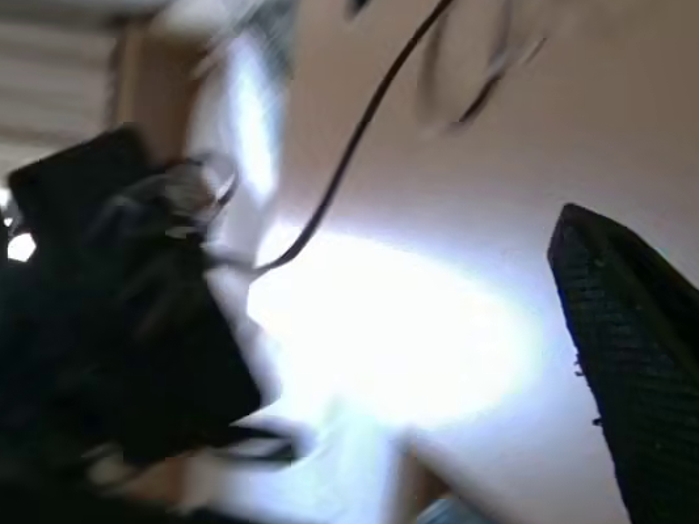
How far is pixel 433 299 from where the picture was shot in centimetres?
80.1

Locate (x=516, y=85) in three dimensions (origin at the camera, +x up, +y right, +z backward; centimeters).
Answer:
(13.9, 12.7, -69.2)

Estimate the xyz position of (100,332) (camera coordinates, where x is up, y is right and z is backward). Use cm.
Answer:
(-2.5, -8.9, -29.2)

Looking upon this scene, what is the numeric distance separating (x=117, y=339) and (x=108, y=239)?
36mm

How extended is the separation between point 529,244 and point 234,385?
40.1 centimetres

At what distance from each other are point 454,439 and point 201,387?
481 mm

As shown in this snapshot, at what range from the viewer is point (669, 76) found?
1.737 ft

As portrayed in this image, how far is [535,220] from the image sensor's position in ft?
2.127

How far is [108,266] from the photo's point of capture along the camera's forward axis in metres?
0.290

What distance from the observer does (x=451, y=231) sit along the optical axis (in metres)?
0.776

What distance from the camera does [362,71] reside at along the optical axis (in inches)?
39.37

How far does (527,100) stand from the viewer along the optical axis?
2.213ft

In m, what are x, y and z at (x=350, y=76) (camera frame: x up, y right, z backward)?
(0.225, -0.003, -1.034)

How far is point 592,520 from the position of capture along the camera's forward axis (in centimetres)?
57.0

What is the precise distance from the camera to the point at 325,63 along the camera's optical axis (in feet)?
3.674
